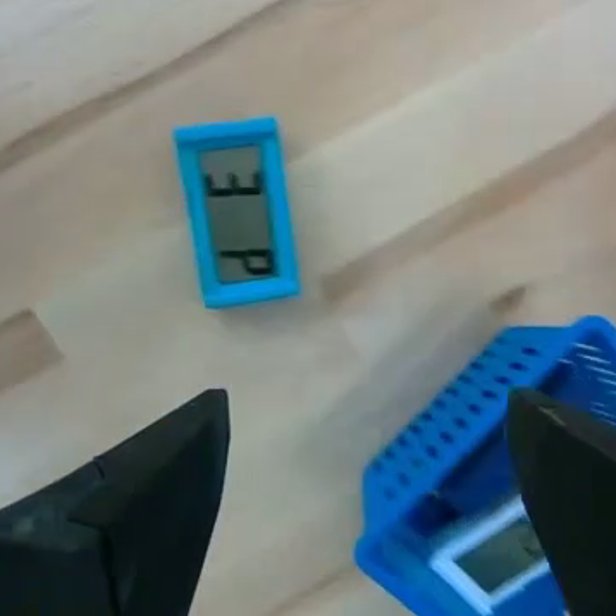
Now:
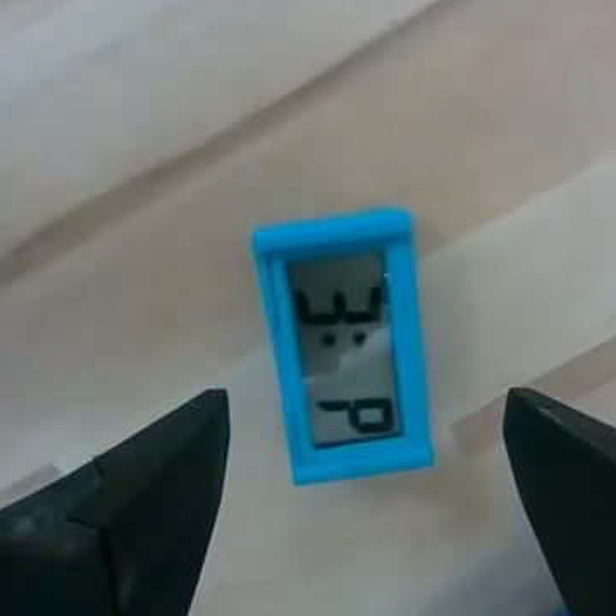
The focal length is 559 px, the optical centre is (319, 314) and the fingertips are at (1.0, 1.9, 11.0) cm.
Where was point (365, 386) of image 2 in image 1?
[253, 240]
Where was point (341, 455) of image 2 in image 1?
[238, 288]
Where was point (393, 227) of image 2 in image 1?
[265, 127]
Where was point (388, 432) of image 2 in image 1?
[269, 274]
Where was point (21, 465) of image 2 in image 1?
[6, 308]
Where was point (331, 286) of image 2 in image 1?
[227, 169]
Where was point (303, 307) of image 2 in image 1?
[209, 183]
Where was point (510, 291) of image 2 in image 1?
[353, 184]
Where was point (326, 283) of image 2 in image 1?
[223, 166]
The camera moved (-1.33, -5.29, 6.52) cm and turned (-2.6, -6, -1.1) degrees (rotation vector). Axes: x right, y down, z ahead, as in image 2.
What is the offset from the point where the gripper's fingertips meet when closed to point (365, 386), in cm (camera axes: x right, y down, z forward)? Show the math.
In image 1: (253, 240)
Lens distortion: small
With the camera's turn undone = (253, 240) rotated by (2.6, 6, 1.1) degrees = (313, 214)
Parallax in y = 214 - 386 = -172 px
Pixels from centre = 214 - 314 = -100 px
Depth = (focal length * move down - pixels from centre * move ahead) / parallax = (559 * (-5.29) - (-100) * 6.52) / (-172) = (-2957.11 - (-652)) / (-172) = -2305.11 / (-172) = 13.4 cm
Right of the camera = (x - centre x) * depth / focal length = (365 - 319) * 13.4 / 559 = 1.1 cm
Down from the camera = (y - centre y) * depth / focal length = (386 - 314) * 13.4 / 559 = 1.7 cm
From the fingertips = (right, down, depth) - fingertips = (1.1, 1.7, 13.4) - (1.0, 1.9, 11.0) = (0.1, -0.2, 2.4) cm
Between the fingers? no
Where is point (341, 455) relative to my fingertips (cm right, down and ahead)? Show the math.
In image 1: (238, 288)
Lens distortion: small
With the camera's turn undone = (238, 288) rotated by (2.6, 6, 1.1) degrees = (298, 262)
Parallax in y = 262 - 455 = -193 px
Pixels from centre = 262 - 314 = -52 px
Depth = (focal length * move down - pixels from centre * move ahead) / parallax = (559 * (-5.29) - (-52) * 6.52) / (-193) = (-2957.11 - (-339.04)) / (-193) = -2618.07 / (-193) = 13.6 cm
Right of the camera = (x - centre x) * depth / focal length = (341 - 319) * 13.6 / 559 = 0.5 cm
Down from the camera = (y - centre y) * depth / focal length = (455 - 314) * 13.6 / 559 = 3.4 cm
From the fingertips = (right, down, depth) - fingertips = (0.5, 3.4, 13.6) - (1.0, 1.9, 11.0) = (-0.5, 1.5, 2.6) cm
Between the fingers? no
